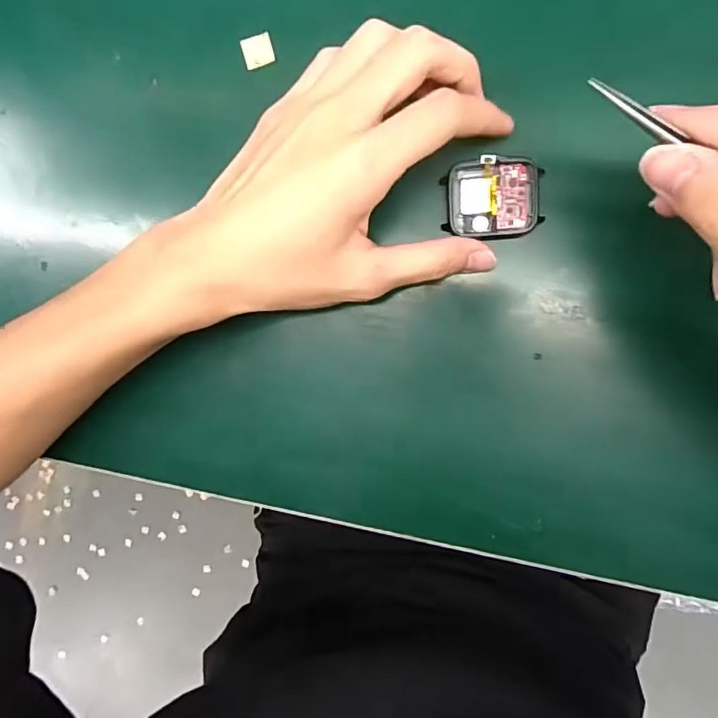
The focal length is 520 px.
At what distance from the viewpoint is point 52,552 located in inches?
46.21

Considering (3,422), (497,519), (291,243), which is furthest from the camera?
(497,519)

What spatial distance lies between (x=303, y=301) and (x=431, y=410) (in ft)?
0.46

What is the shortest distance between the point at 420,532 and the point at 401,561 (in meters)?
0.10

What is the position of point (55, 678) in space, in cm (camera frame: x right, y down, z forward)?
(-66.8, 70.4, 115.0)

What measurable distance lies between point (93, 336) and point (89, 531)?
1110mm

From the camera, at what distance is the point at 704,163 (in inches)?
6.67

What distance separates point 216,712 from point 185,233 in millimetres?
251

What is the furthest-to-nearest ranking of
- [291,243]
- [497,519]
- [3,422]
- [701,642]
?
[701,642] > [497,519] > [3,422] > [291,243]

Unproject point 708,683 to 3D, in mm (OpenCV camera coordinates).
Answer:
(714, 664, 1067)

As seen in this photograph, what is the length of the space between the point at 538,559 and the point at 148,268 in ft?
0.93

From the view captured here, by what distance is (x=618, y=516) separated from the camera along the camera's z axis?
0.31 meters

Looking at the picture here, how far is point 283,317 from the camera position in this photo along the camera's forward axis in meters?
0.30

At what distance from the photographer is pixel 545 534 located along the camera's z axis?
12.94 inches

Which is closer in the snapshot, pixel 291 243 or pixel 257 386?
pixel 291 243

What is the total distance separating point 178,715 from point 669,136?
1.105 ft

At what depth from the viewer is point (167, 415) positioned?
11.68 inches

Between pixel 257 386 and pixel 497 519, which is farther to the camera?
pixel 497 519

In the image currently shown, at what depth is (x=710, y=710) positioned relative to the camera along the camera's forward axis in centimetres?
106.3

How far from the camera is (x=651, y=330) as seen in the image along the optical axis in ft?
1.01

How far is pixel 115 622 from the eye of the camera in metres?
1.17

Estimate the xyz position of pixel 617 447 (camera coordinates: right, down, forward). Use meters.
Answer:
(0.156, 0.054, 0.314)

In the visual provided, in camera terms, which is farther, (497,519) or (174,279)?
(497,519)
